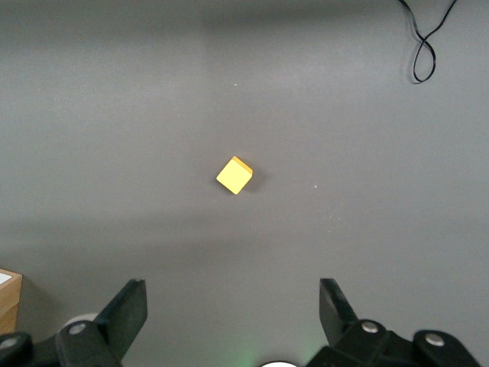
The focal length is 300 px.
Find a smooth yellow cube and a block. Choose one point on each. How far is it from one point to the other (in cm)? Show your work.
Smooth yellow cube: at (237, 173), depth ≈ 56.2 cm
Block: at (11, 280), depth ≈ 66.7 cm
Difference across the image ≈ 57.1 cm
Depth difference = 66.7 - 56.2 = 10.5 cm
Total distance = √(difference across the image² + depth difference²) = √(57.1² + 10.5²) = 58.1 cm
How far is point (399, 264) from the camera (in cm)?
63.5
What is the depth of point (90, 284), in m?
0.686
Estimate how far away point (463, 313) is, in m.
0.650
